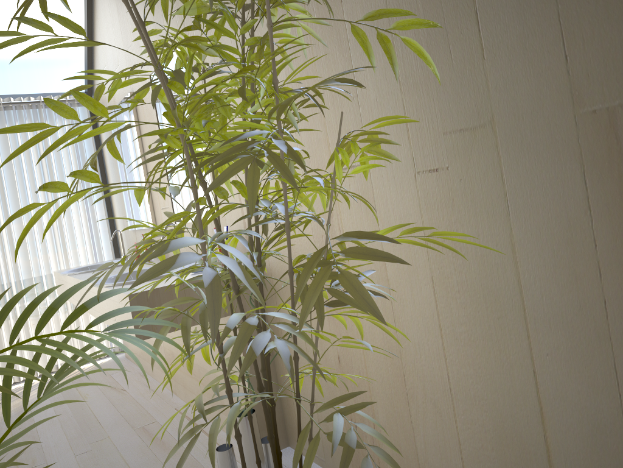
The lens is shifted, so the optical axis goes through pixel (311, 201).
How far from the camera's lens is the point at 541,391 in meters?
1.15

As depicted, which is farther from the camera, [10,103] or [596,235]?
[10,103]

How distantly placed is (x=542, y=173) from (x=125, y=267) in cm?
80

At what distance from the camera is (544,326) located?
112 cm

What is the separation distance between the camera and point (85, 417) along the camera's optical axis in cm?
302

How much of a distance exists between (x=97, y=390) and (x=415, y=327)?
276cm

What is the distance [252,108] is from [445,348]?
0.80m

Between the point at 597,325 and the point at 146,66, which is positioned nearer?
the point at 597,325

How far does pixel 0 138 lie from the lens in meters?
3.99

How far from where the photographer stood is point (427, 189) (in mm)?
1344

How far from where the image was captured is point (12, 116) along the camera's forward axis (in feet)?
13.1

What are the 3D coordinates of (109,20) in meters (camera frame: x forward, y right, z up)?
(3.65, -1.37, 1.22)

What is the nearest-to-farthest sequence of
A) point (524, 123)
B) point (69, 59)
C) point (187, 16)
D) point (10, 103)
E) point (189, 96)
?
point (189, 96)
point (524, 123)
point (187, 16)
point (10, 103)
point (69, 59)

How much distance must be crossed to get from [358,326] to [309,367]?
153 millimetres

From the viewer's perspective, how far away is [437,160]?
130cm

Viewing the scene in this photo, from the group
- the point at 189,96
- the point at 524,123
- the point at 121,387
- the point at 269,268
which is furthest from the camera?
the point at 121,387

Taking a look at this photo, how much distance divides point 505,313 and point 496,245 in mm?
153

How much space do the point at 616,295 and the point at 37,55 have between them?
48.8 feet

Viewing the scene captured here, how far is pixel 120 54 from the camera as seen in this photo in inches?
139

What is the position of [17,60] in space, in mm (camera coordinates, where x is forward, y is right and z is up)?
(13175, -7181, 3459)

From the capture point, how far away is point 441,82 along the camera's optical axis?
4.11 feet

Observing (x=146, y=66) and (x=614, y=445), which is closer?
(x=614, y=445)

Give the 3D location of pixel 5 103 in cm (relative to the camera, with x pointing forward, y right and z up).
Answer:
(398, -226, 72)
